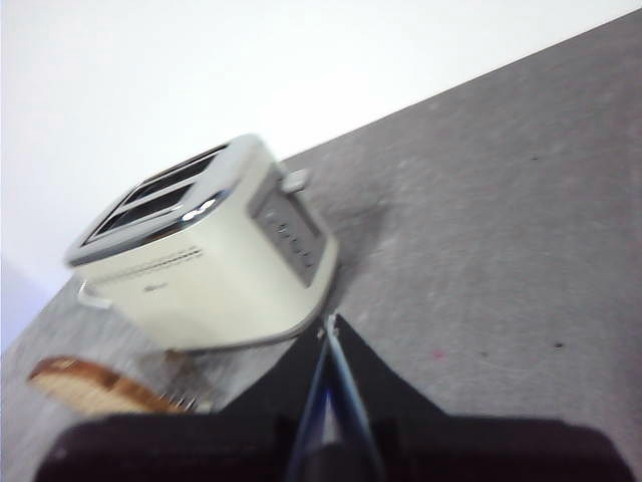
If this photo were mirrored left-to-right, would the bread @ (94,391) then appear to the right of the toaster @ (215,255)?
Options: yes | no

yes

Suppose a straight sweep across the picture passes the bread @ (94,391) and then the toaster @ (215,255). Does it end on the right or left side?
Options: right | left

right

